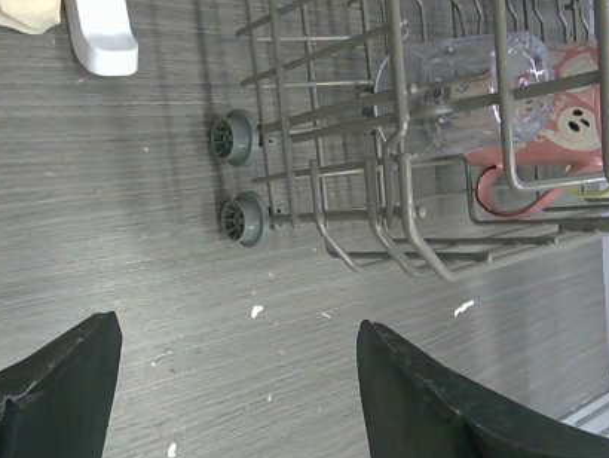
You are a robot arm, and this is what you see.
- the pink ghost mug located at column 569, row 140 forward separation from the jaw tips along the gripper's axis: 234 millimetres
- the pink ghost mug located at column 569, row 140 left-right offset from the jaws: 223 millimetres right
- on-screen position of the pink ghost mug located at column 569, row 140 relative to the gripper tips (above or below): above
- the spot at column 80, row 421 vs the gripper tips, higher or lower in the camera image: lower
